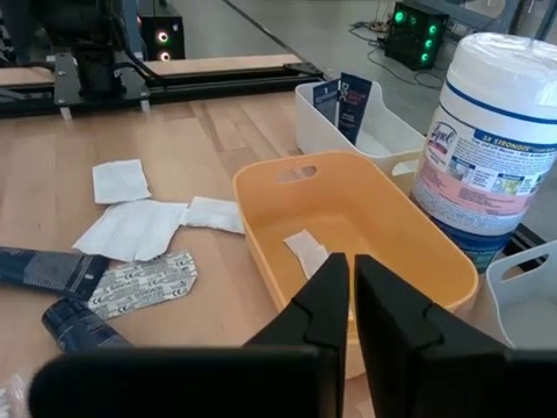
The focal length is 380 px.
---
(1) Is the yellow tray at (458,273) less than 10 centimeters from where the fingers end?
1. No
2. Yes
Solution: 1.
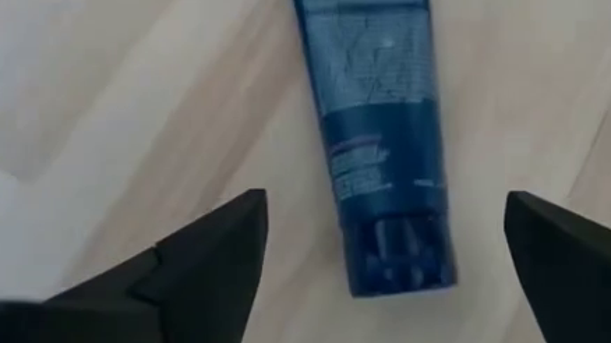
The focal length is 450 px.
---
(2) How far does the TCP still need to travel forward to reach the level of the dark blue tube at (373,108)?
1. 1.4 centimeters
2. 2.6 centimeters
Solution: 2.
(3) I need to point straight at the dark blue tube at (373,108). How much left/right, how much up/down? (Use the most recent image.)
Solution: left 0.4 centimeters, then up 1.7 centimeters
